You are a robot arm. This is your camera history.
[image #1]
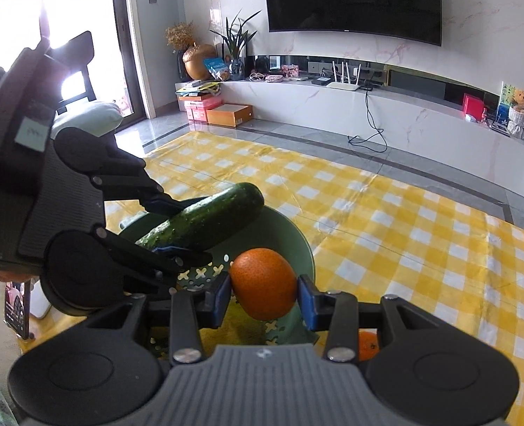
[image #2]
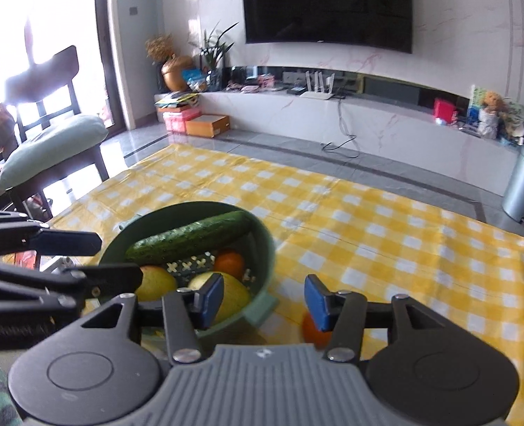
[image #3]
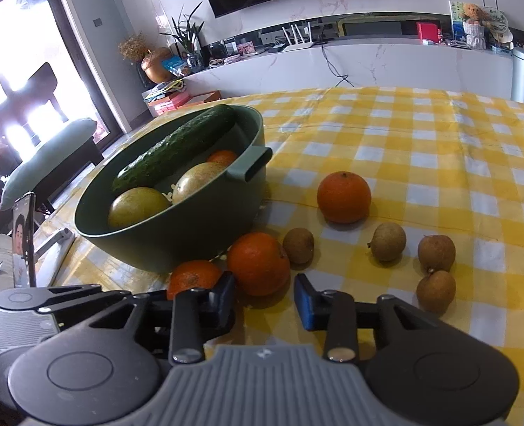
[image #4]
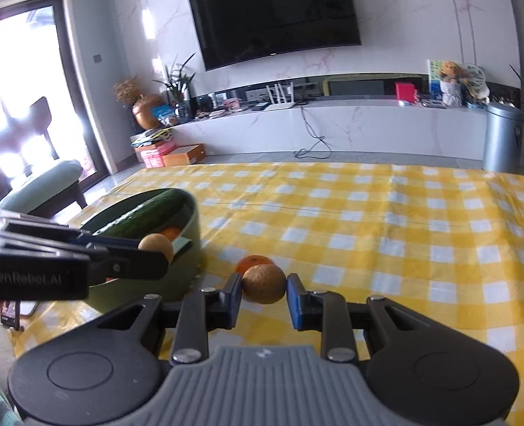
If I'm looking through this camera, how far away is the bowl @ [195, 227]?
27 cm
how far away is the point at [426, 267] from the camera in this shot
24 cm
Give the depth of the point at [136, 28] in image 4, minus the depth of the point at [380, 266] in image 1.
166 cm
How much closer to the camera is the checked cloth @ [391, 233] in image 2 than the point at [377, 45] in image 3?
80 cm
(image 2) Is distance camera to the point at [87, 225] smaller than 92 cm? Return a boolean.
true
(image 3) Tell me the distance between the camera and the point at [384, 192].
22 cm
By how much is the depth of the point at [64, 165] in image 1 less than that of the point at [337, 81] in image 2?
153 cm
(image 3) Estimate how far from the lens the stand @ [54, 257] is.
31 cm
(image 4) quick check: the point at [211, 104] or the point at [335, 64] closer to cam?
the point at [335, 64]
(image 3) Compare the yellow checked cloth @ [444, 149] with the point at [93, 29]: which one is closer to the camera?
the yellow checked cloth @ [444, 149]
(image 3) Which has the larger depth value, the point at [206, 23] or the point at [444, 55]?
the point at [206, 23]
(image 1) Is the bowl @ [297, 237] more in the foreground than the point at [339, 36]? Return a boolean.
true
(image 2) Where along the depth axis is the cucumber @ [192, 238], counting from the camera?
29 cm
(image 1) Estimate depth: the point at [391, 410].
4 cm
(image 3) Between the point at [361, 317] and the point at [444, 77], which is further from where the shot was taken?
the point at [444, 77]
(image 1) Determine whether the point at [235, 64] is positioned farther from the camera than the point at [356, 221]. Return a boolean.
true
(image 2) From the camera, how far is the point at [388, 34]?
121 cm
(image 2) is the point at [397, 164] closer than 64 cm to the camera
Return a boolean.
false
